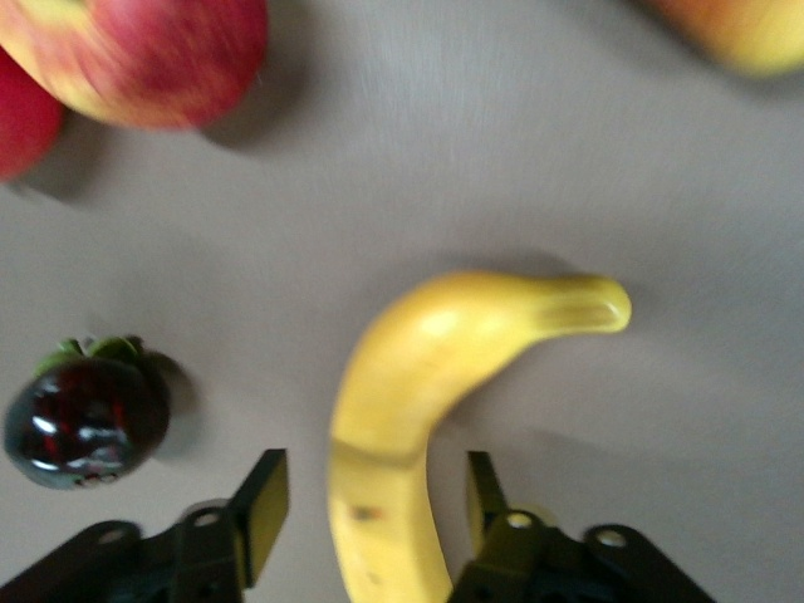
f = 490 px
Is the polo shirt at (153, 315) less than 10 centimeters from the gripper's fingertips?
I can't see the polo shirt here.
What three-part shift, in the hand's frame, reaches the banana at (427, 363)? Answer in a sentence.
The TCP reaches the banana at (427, 363) after a tool-frame translation of 1.7 centimeters right, 4.6 centimeters up and 1.2 centimeters back.
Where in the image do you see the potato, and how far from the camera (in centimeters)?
There isn't a potato in this view.
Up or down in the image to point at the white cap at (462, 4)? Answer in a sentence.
This image doesn't seem to have a white cap in it.
